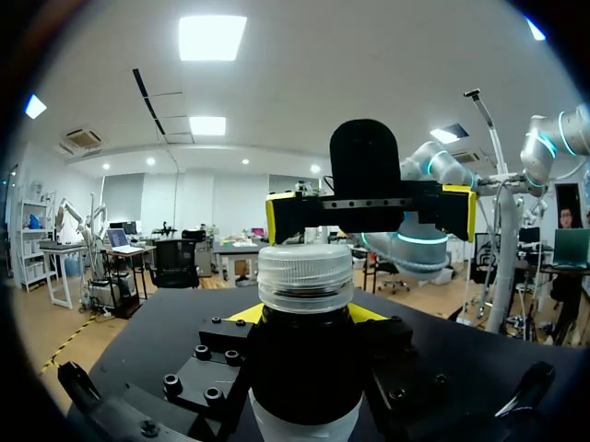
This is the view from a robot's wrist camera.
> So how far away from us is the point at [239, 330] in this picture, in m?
about 0.07 metres
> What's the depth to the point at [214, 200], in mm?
about 4324 millimetres
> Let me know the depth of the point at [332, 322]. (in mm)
about 80 millimetres
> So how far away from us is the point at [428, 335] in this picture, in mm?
about 283 millimetres
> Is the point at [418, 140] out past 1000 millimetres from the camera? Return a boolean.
true
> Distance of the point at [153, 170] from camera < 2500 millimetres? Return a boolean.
false
